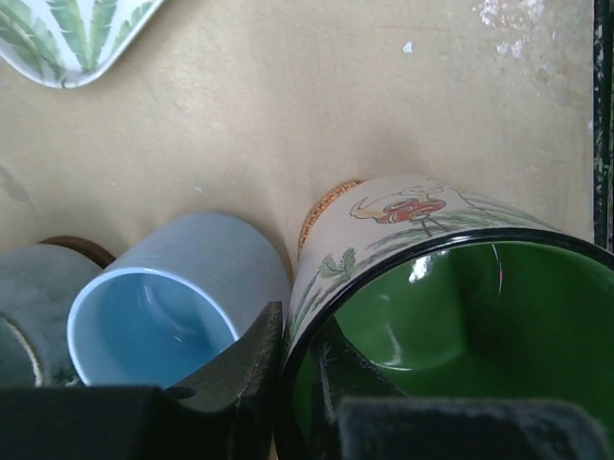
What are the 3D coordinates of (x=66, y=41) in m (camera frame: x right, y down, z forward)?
(-0.145, -0.114, 0.264)

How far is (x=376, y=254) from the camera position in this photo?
0.106 m

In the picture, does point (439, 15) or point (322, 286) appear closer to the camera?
point (322, 286)

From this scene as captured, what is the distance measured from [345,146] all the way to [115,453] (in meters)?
0.240

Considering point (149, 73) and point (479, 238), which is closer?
point (479, 238)

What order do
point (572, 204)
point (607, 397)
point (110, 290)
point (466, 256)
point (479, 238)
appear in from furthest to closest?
point (572, 204) → point (110, 290) → point (466, 256) → point (607, 397) → point (479, 238)

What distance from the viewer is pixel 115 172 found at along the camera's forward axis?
11.25 inches

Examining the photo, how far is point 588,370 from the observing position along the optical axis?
0.426 feet

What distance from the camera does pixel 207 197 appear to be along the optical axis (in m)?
0.280

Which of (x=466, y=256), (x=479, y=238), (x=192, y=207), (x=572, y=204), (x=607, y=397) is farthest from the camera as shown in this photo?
(x=192, y=207)

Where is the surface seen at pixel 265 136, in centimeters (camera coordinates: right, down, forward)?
(-2.5, -5.7, 26.4)

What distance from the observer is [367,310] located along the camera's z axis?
0.688ft

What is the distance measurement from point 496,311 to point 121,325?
0.202 meters

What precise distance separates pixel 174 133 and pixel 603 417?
257 millimetres

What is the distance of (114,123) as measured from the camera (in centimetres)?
27.7

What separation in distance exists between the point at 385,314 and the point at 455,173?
100mm

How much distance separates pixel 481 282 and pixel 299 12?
0.177 meters

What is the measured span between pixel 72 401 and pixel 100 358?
0.720 ft

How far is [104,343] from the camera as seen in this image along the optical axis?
231 mm

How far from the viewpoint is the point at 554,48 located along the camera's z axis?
0.227 metres

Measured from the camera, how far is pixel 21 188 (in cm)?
30.0

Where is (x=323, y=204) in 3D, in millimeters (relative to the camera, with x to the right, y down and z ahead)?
(11, -16, 265)

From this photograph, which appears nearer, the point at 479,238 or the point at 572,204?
the point at 479,238
